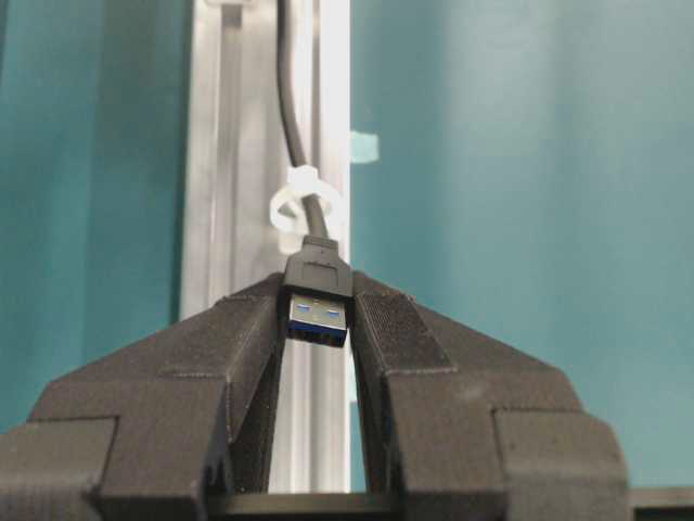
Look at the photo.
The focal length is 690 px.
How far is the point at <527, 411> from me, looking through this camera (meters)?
0.079 meters

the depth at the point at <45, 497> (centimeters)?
6.8 centimeters

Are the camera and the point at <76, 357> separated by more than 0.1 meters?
yes

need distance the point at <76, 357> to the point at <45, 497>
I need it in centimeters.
20.9 centimeters

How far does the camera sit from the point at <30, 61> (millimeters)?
288 millimeters

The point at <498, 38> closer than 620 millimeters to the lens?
yes

